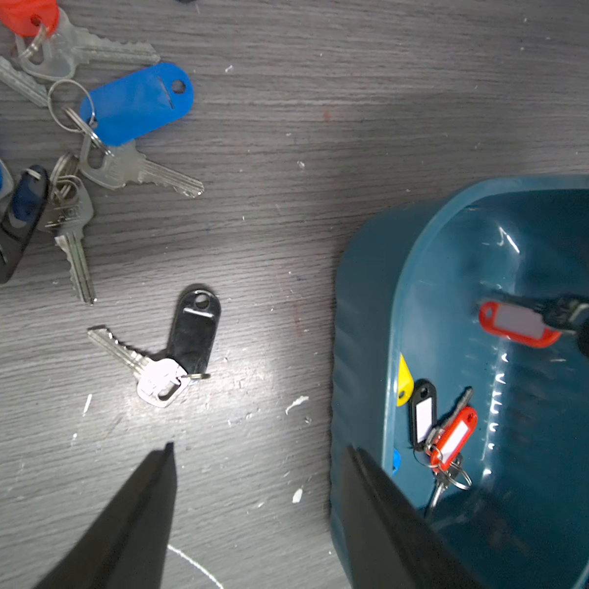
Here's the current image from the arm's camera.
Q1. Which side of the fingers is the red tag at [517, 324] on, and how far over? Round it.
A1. Right: 15 cm.

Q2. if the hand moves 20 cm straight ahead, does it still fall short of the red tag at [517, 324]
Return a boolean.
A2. False

